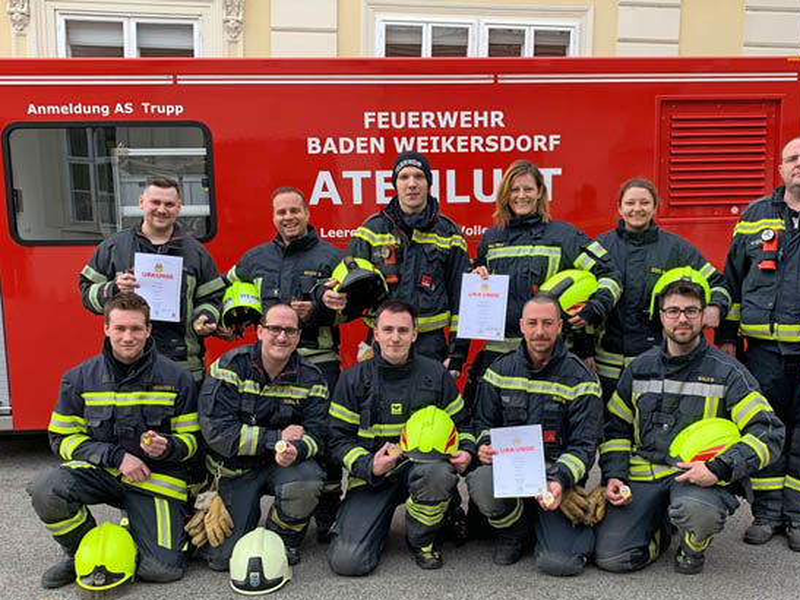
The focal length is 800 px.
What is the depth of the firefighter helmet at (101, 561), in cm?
365.4
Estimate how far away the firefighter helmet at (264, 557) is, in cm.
371.1
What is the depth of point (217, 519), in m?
3.920
